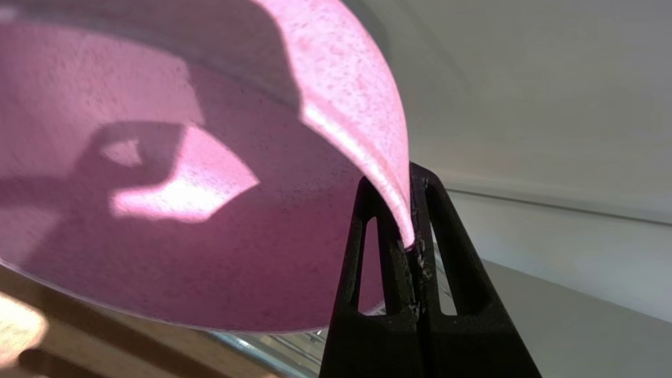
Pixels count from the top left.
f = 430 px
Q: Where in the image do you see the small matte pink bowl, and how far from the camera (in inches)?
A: (x=158, y=158), 7.5 in
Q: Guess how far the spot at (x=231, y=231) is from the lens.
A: 7.9 in
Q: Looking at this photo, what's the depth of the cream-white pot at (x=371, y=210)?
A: I can't answer that: there isn't a cream-white pot in the photo.
